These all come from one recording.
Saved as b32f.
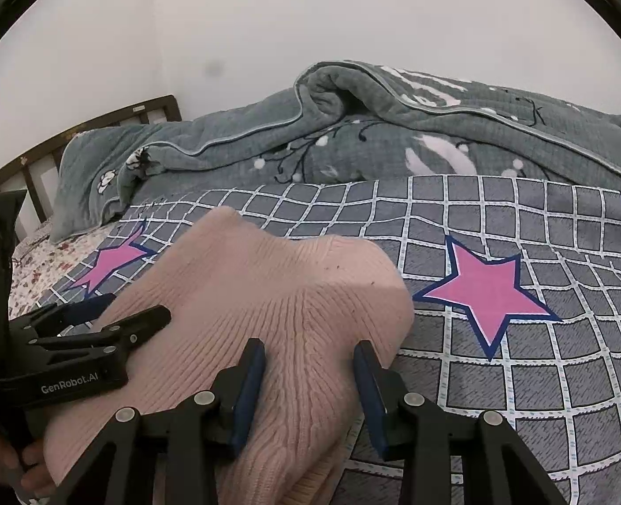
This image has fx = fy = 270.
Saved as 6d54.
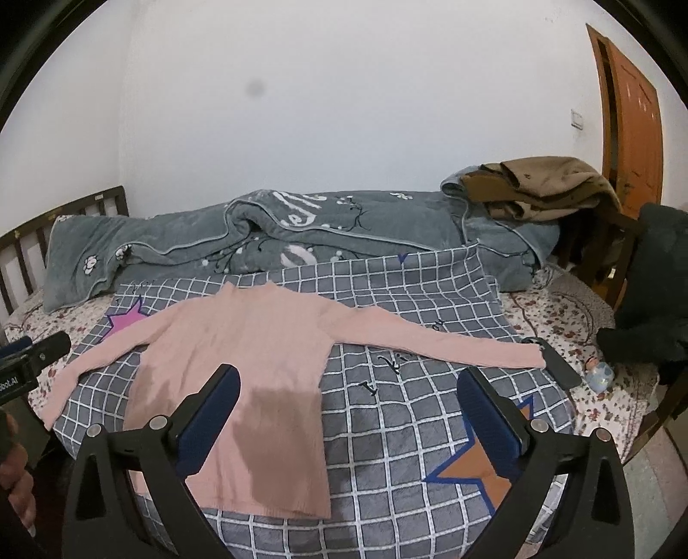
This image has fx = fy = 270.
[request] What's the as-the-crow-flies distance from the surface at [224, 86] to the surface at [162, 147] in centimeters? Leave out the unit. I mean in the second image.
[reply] 40
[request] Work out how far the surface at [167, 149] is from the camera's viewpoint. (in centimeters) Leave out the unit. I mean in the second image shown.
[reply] 85
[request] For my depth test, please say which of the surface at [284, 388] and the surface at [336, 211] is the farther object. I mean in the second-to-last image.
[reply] surface at [336, 211]
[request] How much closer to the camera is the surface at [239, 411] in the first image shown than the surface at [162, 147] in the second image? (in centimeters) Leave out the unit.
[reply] 77
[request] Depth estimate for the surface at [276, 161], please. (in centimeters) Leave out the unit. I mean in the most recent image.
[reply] 91
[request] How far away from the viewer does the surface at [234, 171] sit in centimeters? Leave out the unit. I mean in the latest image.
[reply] 92
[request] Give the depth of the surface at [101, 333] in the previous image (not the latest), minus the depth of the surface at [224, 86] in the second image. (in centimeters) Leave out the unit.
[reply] -63
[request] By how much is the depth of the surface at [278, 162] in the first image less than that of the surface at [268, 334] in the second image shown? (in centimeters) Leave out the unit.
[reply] 6
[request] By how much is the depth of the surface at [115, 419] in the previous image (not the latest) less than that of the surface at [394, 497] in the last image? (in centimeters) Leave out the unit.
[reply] 18
